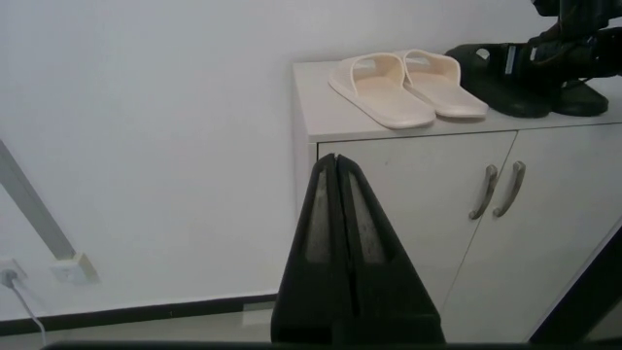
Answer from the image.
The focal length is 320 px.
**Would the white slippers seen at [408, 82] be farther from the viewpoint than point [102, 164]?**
Nope

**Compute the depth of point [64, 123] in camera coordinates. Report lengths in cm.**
55.5 cm

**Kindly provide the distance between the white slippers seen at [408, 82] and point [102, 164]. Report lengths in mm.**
572 mm

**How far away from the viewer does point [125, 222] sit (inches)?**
26.9 in

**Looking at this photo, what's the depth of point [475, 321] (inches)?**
24.8 in

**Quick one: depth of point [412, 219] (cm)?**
41.5 cm

